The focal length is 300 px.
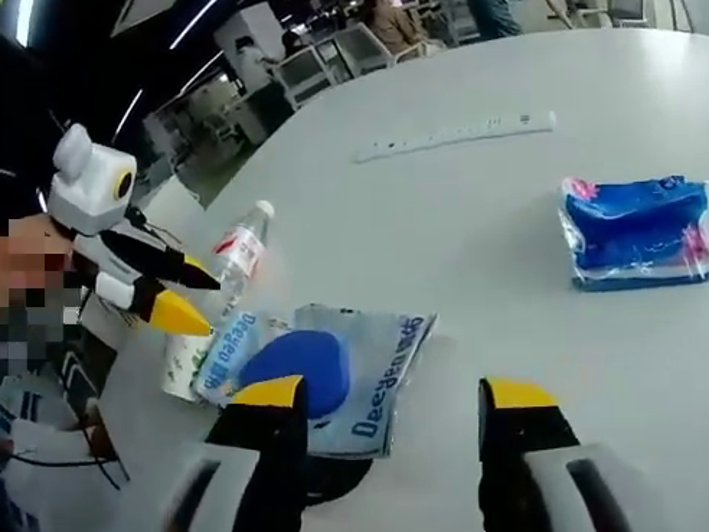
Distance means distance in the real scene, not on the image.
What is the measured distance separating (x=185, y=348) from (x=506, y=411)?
285mm

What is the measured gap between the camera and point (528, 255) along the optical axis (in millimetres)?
205

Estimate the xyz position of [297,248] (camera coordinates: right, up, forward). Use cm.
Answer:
(-6.9, 2.1, 36.5)

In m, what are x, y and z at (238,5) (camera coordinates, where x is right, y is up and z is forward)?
(-2.173, 4.395, 3.492)

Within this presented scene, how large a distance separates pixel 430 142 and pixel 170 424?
19.48 inches

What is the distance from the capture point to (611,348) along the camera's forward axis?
13.1 cm

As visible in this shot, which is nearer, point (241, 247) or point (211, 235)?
point (241, 247)

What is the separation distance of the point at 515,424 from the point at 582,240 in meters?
0.166

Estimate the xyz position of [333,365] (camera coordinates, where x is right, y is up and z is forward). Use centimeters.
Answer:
(-1.5, -6.7, 19.8)

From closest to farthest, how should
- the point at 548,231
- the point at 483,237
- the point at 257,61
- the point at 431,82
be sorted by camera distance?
the point at 548,231 < the point at 483,237 < the point at 431,82 < the point at 257,61

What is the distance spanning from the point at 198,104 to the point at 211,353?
5464 mm

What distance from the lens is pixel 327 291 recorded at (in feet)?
0.956

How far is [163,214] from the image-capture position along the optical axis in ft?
5.477

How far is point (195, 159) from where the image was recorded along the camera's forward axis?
444.5 centimetres

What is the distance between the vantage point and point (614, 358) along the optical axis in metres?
0.127

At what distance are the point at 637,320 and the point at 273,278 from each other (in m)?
0.354

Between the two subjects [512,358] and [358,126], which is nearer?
[512,358]

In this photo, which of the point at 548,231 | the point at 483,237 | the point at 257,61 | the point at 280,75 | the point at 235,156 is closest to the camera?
the point at 548,231

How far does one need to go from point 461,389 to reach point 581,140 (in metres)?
0.289

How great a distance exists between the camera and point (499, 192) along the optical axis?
0.855ft

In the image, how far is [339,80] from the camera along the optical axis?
2.497 m

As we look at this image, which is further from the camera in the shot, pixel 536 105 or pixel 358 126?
pixel 358 126

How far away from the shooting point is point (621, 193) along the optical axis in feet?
0.588
